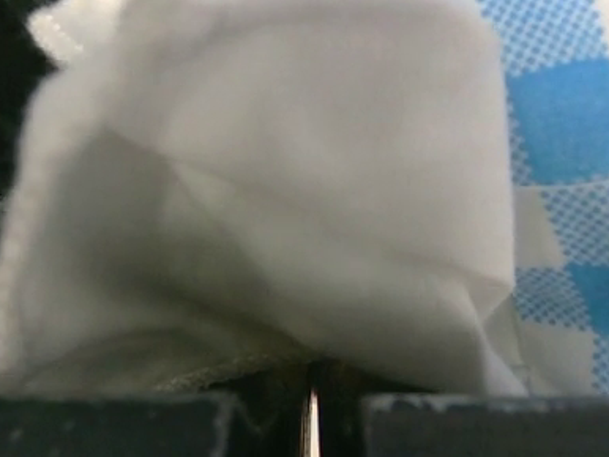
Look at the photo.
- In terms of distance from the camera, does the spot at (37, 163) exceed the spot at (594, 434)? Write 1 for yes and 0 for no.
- 1
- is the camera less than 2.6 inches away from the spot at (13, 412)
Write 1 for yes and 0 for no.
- 1
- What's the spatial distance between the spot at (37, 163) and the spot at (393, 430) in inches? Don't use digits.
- Two inches
